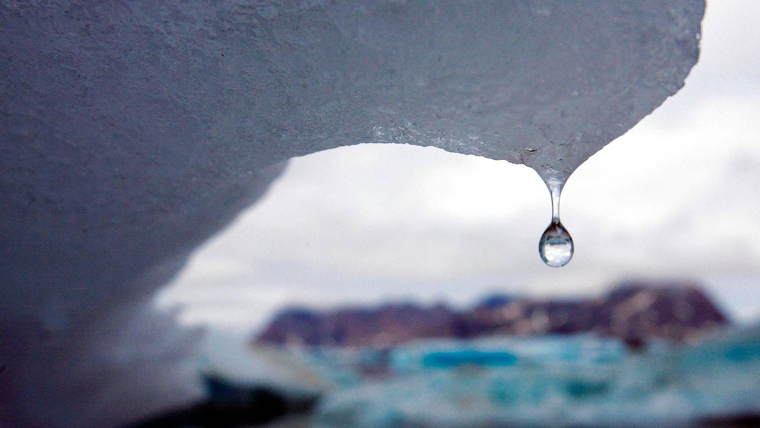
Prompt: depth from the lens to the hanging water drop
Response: 9.8 centimeters.

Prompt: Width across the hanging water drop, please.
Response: 0.4 centimeters or so.

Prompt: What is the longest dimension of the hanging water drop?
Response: Around 1.3 centimeters long.

